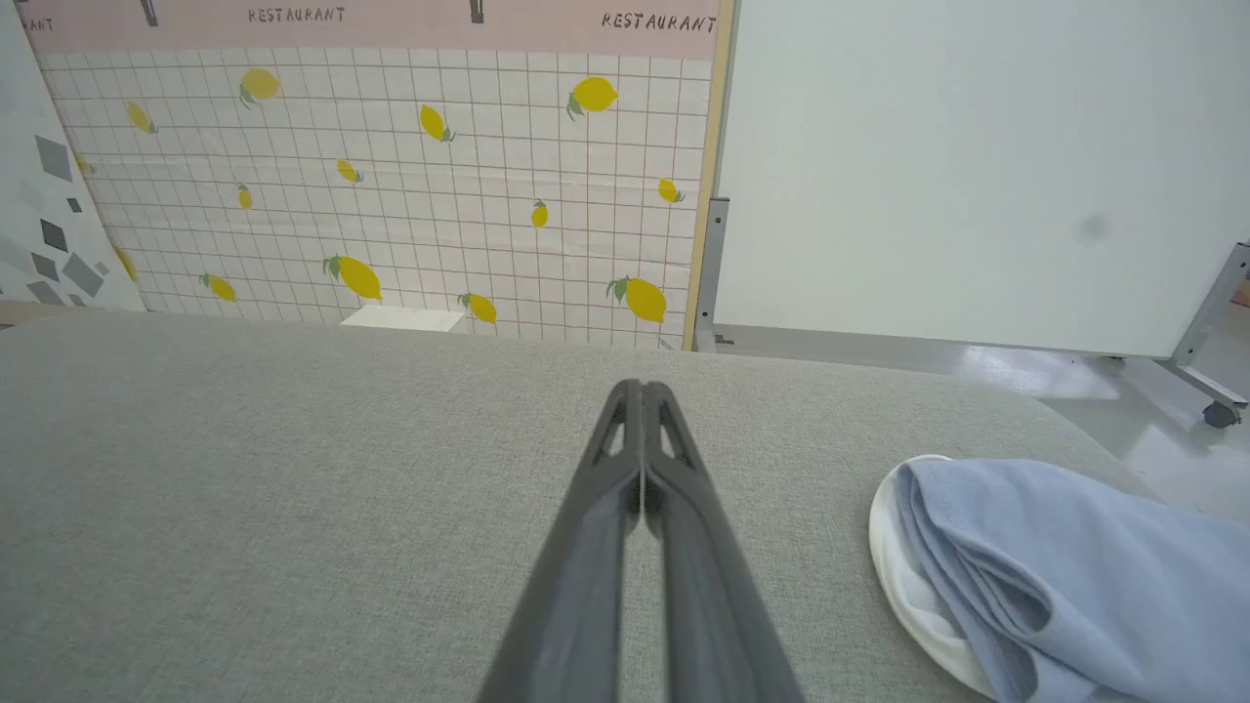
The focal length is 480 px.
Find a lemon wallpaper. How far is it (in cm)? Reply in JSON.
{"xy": [323, 182], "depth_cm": 90.2}
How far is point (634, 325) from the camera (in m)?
0.990
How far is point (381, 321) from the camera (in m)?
0.972
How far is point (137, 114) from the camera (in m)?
0.869
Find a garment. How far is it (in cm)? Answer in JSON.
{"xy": [1091, 579], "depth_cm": 20.0}
